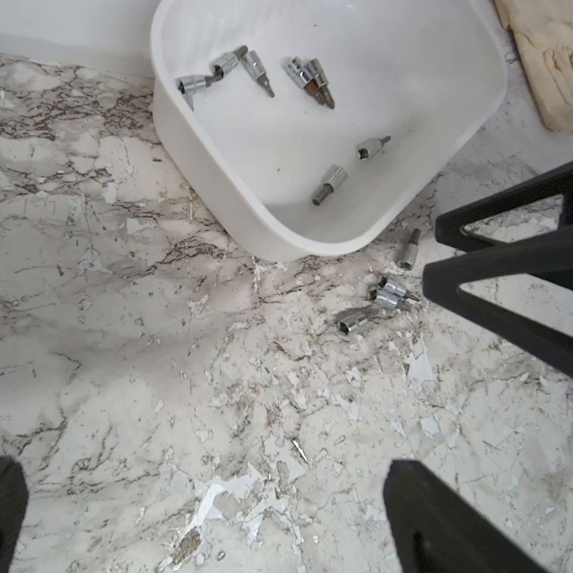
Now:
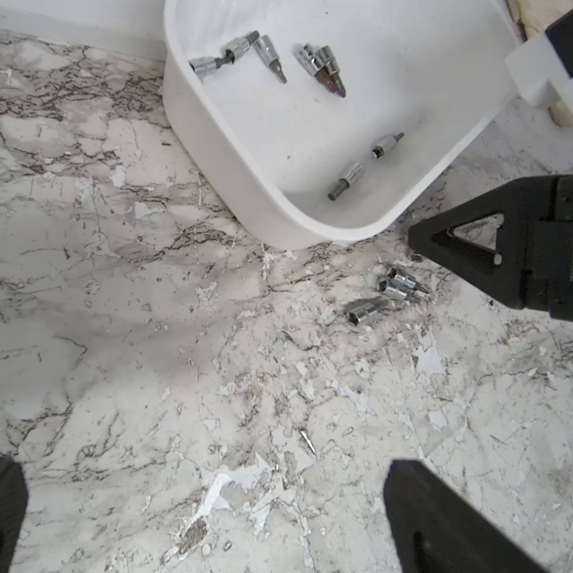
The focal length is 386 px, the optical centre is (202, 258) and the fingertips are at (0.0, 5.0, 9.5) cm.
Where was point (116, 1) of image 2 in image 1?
[106, 21]
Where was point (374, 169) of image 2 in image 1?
[363, 178]
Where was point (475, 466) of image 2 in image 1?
[468, 472]
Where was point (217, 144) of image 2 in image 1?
[203, 161]
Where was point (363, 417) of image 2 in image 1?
[355, 426]
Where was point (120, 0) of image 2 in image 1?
[109, 20]
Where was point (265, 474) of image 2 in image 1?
[258, 484]
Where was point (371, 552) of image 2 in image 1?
[364, 558]
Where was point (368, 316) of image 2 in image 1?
[359, 325]
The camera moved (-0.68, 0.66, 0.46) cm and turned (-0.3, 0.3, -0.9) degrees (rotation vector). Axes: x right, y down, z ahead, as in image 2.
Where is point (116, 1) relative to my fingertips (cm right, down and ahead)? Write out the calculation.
Match in image 1: (106, 21)
Lens distortion: small
Corrected for the turn = (106, 21) rotated by (0.3, -0.3, 0.9) degrees = (107, 16)
Shift in y = 16 − 1 = 15 px
Pixels from centre = 16 − 258 = -242 px
Depth = (focal length × move down − pixels from centre × move ahead) ÷ shift = (386 × 0.66 − (-242) × 0.46) ÷ 15 = (254.76 − (-111.32)) ÷ 15 = 366.08 ÷ 15 = 24.4 cm
Right of the camera ≈ -5.4 cm
Down from the camera ≈ -15.3 cm
Offset = (right, down, depth) − fingertips = (-5.4, -15.3, 24.4) − (0.0, 5.0, 9.5) = (-5.4, -20.3, 14.9) cm
Is that point where the fingertips would close? no
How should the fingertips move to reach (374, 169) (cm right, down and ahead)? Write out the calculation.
Match in image 1: (363, 178)
Lens distortion: small
Corrected for the turn = (363, 178) rotated by (0.3, -0.3, 0.9) degrees = (362, 179)
Shift in x = 362 − 374 = -12 px
Pixels from centre = 362 − 202 = 160 px
Depth = (focal length × move right − pixels from centre × move ahead) ÷ shift = (386 × (-0.68) − 160 × 0.46) ÷ (-12) = (-262.48 − 73.6) ÷ (-12) = -336.08 ÷ (-12) = 28.0 cm
Right of the camera ≈ 12.5 cm
Down from the camera ≈ -6.1 cm
Offset = (right, down, depth) − fingertips = (12.5, -6.1, 28.0) − (0.0, 5.0, 9.5) = (12.5, -11.1, 18.5) cm
Is that point where the fingertips would close? no
